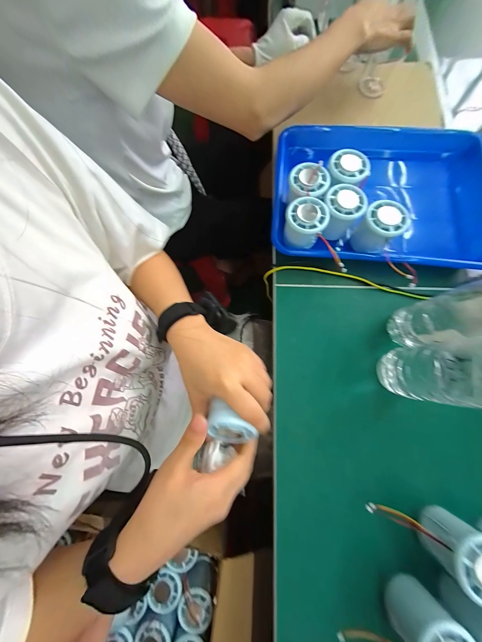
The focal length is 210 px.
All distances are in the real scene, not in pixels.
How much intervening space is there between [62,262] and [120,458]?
0.205m

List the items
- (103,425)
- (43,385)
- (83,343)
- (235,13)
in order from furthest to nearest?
(235,13), (103,425), (83,343), (43,385)

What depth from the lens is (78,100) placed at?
10.65 inches

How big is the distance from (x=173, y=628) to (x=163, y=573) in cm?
8.1

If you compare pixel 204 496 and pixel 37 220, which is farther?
pixel 204 496

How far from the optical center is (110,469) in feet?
0.705

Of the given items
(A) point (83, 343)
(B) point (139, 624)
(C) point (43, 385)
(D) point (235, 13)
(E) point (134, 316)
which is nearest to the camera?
(C) point (43, 385)

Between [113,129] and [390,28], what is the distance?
0.437 metres

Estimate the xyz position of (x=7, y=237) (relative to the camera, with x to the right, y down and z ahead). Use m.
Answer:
(-0.153, -0.054, 0.141)

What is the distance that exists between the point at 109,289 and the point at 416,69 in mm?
701

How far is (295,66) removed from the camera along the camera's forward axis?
275 millimetres

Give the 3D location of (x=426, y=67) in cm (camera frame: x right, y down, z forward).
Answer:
(36.1, -49.5, 41.9)

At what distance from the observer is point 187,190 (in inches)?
20.23

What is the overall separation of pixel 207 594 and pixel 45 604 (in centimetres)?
28.2

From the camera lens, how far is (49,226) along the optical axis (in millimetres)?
171

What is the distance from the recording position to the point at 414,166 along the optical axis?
0.396 meters

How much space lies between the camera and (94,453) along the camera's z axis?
197 millimetres

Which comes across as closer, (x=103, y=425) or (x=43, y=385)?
(x=43, y=385)

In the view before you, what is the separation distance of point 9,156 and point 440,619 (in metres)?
0.534

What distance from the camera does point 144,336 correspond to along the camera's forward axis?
26.5 centimetres

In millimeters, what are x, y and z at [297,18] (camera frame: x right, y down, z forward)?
(101, -544, 386)

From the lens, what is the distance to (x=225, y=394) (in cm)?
21.8

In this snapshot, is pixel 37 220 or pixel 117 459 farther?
pixel 117 459
